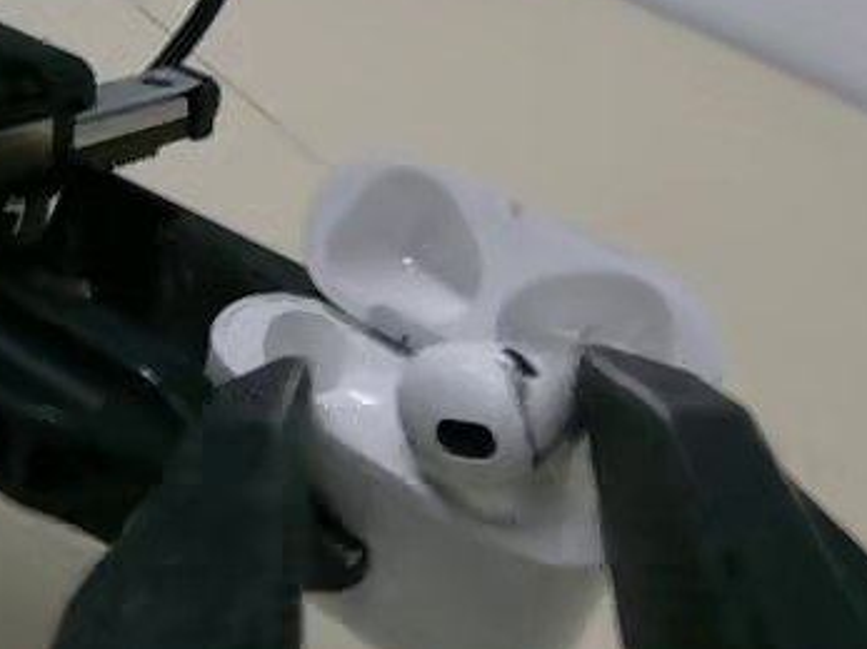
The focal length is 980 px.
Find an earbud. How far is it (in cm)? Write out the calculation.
Position in the image: (488, 410)
Endpoints: (400, 408), (558, 449)
Apparent span = √((558 − 400)² + (449 − 408)²) = 163 px
Actual span ≈ 1.6 cm
Depth = focal length × actual span ÷ apparent span = 980 × 1.6 ÷ 163 = 9.6 cm
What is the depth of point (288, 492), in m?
0.074
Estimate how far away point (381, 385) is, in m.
0.108
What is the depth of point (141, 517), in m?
0.072
